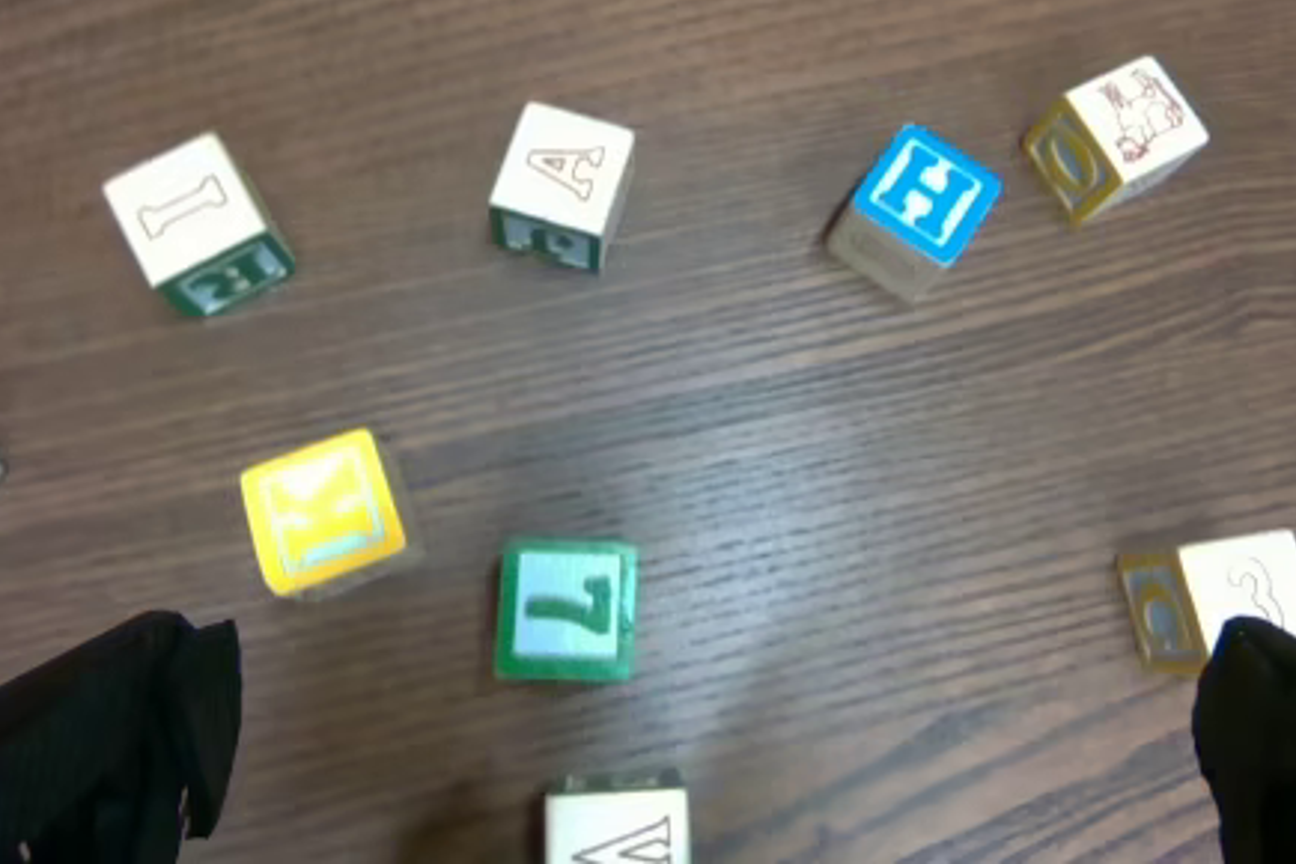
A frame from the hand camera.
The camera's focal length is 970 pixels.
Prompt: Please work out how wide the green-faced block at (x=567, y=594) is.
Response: 2.9 centimetres

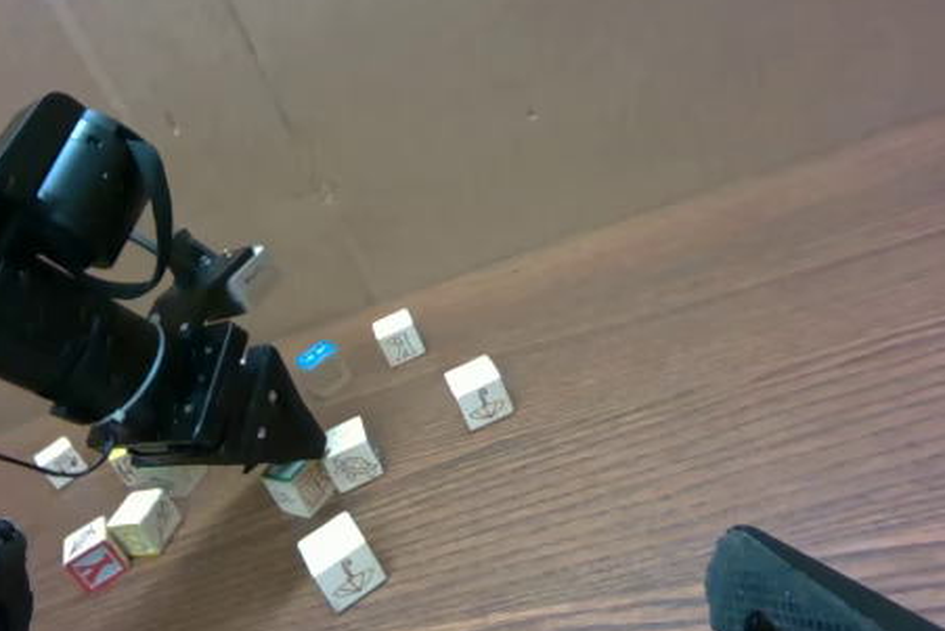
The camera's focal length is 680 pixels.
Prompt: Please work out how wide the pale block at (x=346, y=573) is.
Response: 3.0 centimetres

